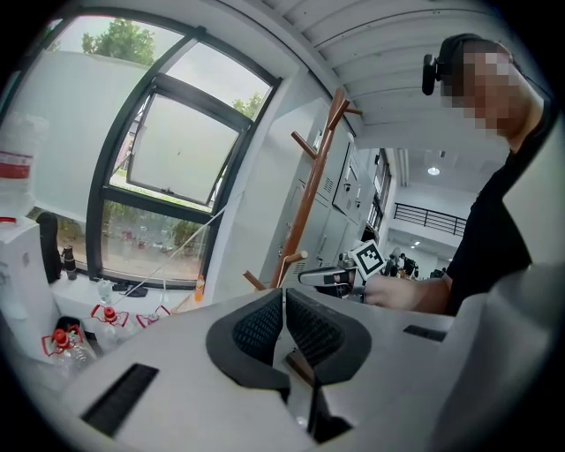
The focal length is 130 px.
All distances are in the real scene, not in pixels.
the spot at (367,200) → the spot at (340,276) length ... 116 cm
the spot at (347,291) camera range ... 29 cm
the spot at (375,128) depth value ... 143 cm
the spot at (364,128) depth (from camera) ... 156 cm
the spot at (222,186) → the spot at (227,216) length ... 26 cm
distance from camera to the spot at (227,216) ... 95 cm
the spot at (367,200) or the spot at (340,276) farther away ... The spot at (367,200)
